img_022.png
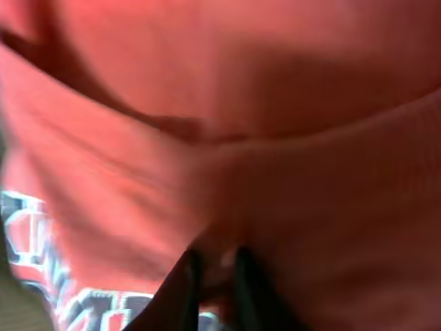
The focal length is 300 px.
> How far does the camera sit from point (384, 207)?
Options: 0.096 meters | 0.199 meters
0.096 meters
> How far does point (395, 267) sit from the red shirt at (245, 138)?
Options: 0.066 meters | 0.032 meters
0.066 meters
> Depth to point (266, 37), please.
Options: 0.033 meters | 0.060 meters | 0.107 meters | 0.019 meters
0.107 meters
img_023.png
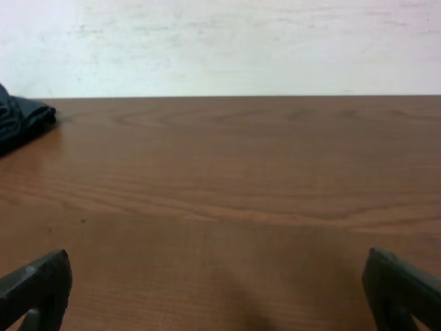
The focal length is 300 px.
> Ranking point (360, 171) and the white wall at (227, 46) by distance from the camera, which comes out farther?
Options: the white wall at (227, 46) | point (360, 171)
the white wall at (227, 46)
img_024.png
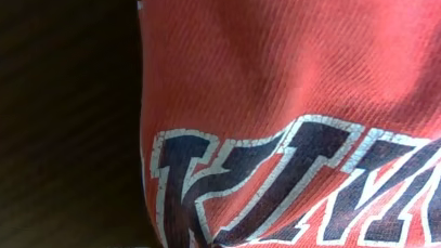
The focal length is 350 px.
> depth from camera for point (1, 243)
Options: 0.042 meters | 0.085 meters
0.085 meters
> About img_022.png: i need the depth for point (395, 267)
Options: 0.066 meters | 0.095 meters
0.095 meters
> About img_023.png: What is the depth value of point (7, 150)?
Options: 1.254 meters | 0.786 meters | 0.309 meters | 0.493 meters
0.493 meters
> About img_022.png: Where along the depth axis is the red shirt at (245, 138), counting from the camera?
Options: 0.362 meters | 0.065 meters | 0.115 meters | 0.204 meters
0.115 meters
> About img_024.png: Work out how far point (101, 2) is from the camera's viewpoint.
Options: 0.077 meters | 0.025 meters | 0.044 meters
0.077 meters
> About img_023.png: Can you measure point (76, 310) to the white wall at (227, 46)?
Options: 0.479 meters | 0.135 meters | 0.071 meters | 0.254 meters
0.479 meters
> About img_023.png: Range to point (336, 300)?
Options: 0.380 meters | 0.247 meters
0.247 meters
